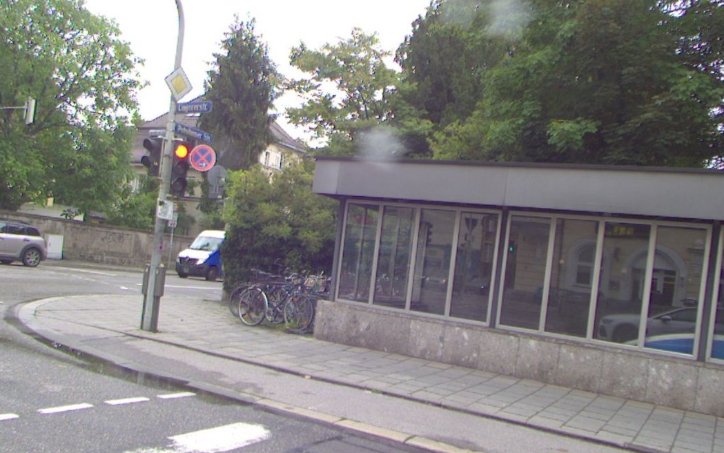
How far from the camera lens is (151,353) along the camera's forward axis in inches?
356

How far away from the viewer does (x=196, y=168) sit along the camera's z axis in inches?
433

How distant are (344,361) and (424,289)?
557 cm

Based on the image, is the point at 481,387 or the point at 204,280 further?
the point at 204,280

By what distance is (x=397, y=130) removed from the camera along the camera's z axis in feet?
70.0

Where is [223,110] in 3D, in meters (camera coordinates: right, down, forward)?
(-9.54, -7.61, 47.06)

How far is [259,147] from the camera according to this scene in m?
47.9

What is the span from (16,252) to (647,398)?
2178 centimetres

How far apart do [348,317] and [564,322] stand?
4836mm

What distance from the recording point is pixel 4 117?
97.6ft

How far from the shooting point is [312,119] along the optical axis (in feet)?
77.2

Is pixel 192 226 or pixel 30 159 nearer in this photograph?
pixel 30 159

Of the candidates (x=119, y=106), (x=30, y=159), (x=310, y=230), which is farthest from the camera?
(x=119, y=106)

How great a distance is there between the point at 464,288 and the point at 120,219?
89.9ft

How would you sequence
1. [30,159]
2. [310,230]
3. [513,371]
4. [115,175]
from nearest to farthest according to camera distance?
[513,371], [310,230], [30,159], [115,175]

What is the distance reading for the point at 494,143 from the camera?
1416 centimetres

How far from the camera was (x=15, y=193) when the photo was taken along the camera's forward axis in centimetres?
2967

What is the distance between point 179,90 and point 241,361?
14.8 ft

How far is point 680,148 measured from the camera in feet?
42.0

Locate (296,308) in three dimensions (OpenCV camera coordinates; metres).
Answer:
(-1.22, 1.46, 12.42)

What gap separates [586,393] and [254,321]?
645cm

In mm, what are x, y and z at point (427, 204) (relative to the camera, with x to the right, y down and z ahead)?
(1167, -381, 12337)

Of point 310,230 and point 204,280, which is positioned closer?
point 310,230
